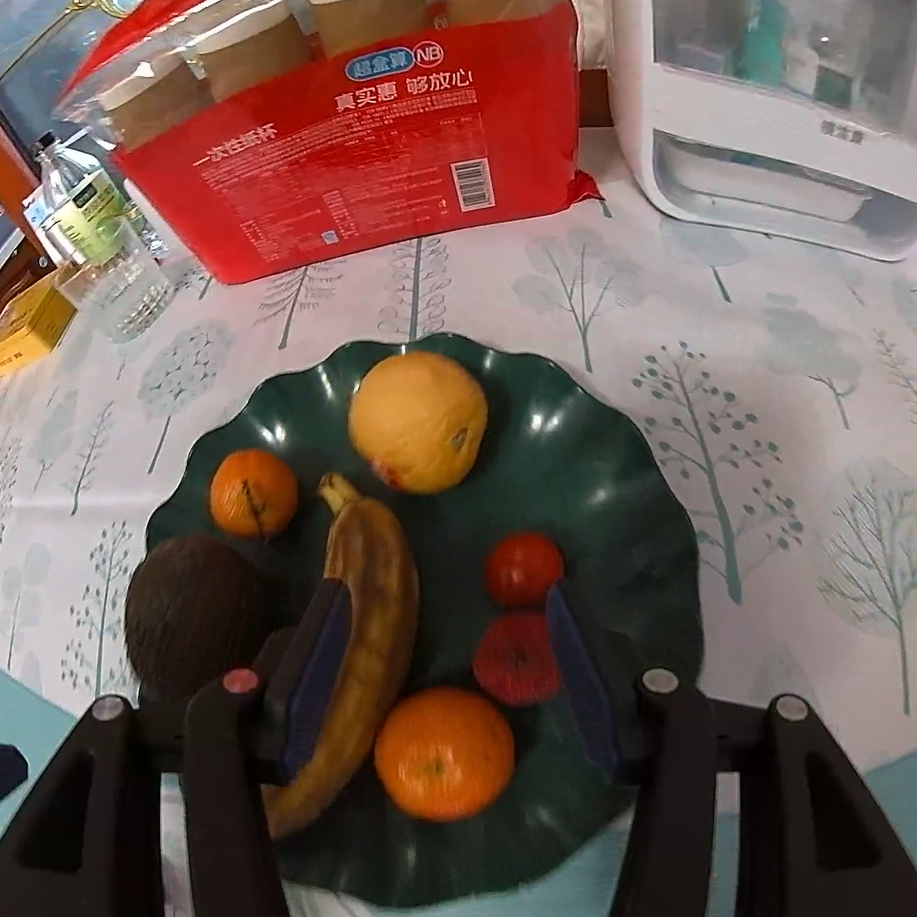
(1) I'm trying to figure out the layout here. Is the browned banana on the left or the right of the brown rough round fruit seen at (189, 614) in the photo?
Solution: right
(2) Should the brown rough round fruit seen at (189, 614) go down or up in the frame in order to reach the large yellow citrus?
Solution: up
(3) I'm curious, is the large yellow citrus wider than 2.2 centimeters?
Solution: yes
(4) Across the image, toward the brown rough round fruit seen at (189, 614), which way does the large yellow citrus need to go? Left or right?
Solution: left
